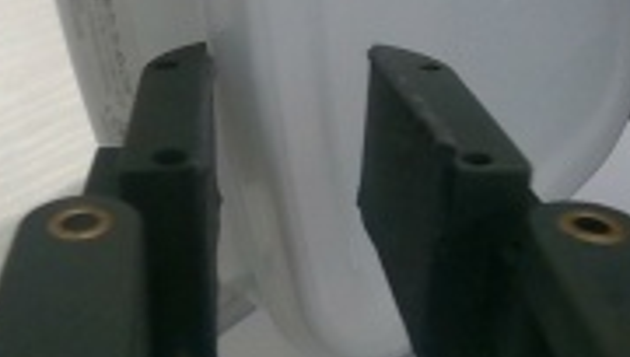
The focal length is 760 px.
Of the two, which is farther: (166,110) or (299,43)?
(299,43)

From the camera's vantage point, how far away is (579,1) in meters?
0.178

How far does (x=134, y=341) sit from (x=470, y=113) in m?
0.049

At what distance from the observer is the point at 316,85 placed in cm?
12.2

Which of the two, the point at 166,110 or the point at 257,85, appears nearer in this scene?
the point at 166,110

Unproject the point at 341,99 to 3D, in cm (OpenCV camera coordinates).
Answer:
(0.4, -1.4, 13.0)

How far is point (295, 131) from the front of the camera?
121 mm

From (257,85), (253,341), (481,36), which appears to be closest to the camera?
(257,85)

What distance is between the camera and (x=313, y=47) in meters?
0.119

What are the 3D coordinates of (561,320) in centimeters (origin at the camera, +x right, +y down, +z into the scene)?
(2.0, 1.2, 6.7)

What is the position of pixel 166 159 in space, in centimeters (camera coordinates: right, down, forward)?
(-1.7, -0.2, 8.3)

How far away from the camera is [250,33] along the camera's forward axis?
11.0 cm

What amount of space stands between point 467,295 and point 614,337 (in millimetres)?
24

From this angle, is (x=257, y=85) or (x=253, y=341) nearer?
(x=257, y=85)

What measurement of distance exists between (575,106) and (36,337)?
6.32 inches

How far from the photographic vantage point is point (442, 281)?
0.084 m

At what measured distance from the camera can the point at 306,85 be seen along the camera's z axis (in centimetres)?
12.0

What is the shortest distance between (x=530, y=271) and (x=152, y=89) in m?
0.051

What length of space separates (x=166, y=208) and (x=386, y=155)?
3.1 centimetres

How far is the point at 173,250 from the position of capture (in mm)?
81

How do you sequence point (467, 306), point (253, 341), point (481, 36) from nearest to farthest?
1. point (467, 306)
2. point (481, 36)
3. point (253, 341)

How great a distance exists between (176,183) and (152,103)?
0.056 feet

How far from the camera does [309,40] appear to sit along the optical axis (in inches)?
4.65
